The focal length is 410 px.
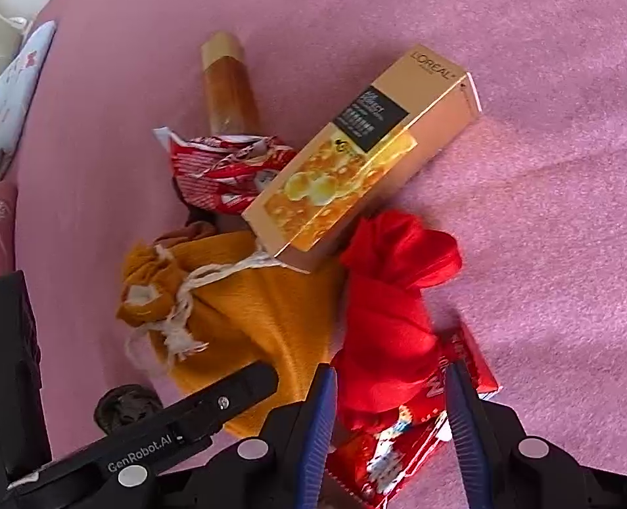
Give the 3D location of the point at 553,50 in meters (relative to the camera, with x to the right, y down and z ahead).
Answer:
(0.118, -0.109, 0.163)

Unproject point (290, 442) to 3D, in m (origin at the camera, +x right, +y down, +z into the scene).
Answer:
(-0.007, 0.043, 0.087)

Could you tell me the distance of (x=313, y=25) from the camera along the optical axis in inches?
10.22

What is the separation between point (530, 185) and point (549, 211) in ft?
0.05

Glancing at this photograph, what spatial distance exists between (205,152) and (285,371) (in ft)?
0.44

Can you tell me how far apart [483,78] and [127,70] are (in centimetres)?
43.1

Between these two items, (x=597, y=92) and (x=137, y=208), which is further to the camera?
(x=137, y=208)

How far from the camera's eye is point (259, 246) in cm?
20.5

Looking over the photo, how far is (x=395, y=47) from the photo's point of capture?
0.22 metres

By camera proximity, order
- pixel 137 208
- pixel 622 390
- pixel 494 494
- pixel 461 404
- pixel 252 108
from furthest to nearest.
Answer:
pixel 137 208
pixel 252 108
pixel 622 390
pixel 461 404
pixel 494 494

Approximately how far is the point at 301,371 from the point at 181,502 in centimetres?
13.1

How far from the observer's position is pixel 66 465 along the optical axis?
0.340 feet

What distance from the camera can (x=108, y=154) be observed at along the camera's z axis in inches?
16.38

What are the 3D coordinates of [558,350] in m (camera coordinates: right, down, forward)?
(0.105, 0.042, 0.149)

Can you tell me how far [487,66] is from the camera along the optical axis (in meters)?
0.18

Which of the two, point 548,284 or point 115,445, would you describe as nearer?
point 115,445

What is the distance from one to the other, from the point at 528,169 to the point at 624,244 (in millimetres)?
57

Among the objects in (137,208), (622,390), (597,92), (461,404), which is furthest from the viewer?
(137,208)

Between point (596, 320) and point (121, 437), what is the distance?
193 millimetres

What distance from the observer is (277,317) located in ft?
0.66

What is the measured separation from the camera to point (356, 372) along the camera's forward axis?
154mm

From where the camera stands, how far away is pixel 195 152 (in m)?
0.23

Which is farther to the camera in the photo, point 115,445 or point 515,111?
point 515,111
